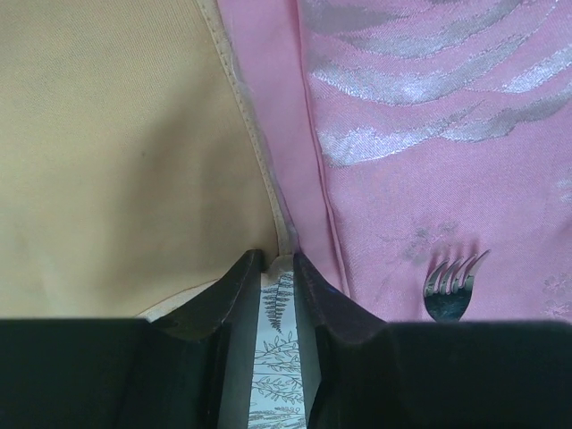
> Find the depth of the spot at column 365, row 199. [cm]
approx. 12.3 cm
> what's the real distance the spot at column 321, row 403 to the spot at column 199, row 322
[cm]
approx. 3.0 cm
> Quick one: how much further out is the spot at column 179, row 261 than the spot at column 475, row 144, in cm?
approx. 3.6 cm
> The spot at column 365, row 334 is how far from the spot at column 475, row 144, in cm?
approx. 8.2 cm
> How far is the spot at column 179, row 261 located from the spot at column 365, row 199, in cm?
approx. 8.2 cm
> Is the spot at column 321, row 403 farther from the camera than the spot at column 202, row 183, or is it the other way around?
the spot at column 202, row 183
